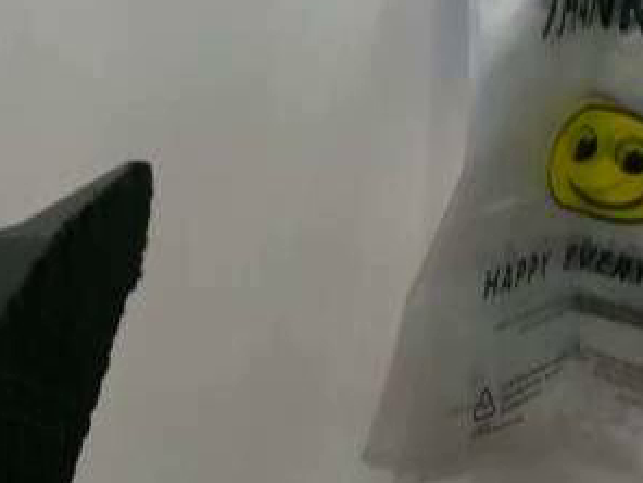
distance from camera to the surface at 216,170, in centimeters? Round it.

48 cm.

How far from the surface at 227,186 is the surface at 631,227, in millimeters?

Around 281 mm, point to point.

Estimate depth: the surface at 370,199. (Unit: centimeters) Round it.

Estimated at 50 cm.

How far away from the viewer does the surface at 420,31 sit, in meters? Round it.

I'd say 0.46 m.

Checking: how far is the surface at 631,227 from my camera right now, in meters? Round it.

0.48 m, roughly.

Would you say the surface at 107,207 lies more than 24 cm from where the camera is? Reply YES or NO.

NO.

